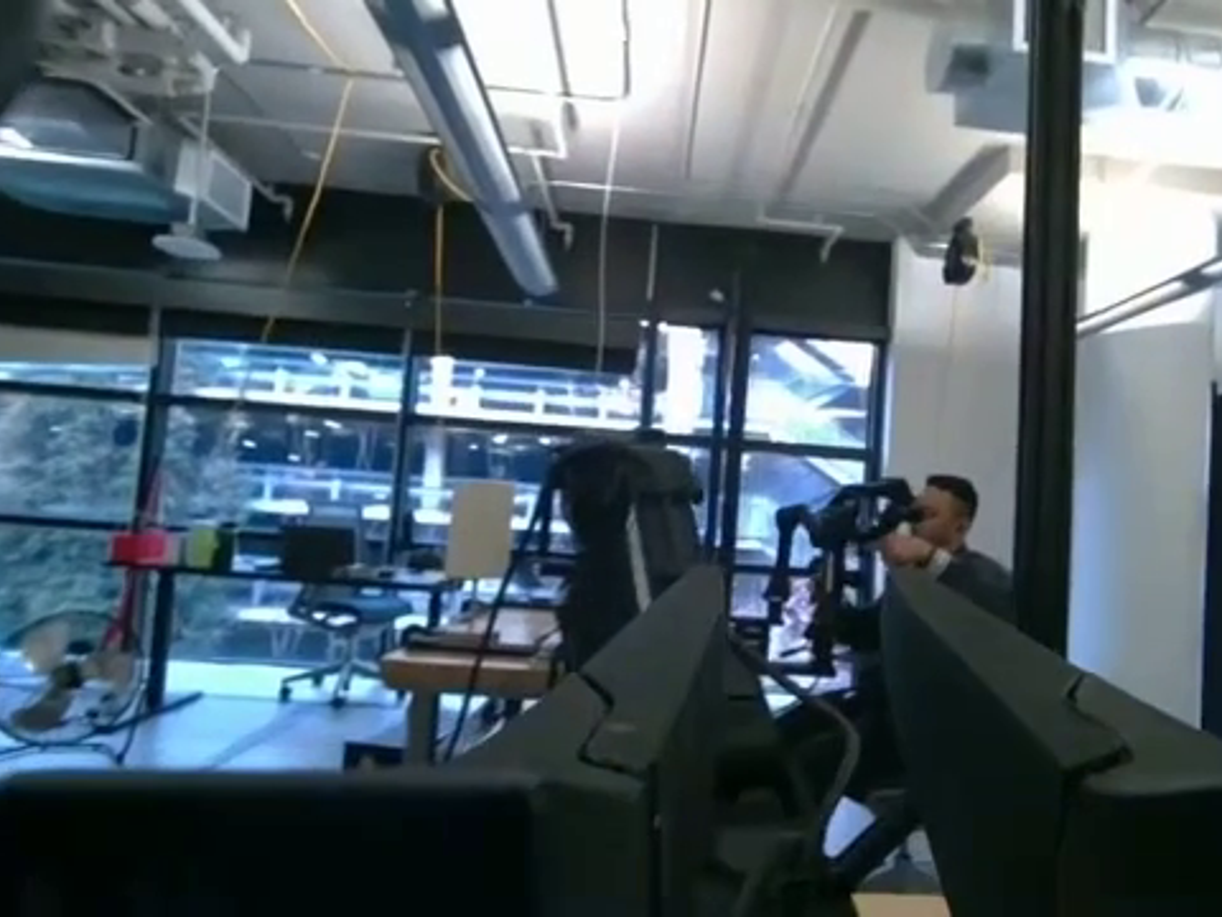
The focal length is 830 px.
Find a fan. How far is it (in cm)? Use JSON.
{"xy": [62, 678], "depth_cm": 353.4}
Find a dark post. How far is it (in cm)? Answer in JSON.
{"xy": [1047, 233], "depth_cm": 67.4}
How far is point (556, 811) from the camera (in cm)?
3.7
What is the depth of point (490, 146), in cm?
279.2
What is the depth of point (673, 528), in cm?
53.4
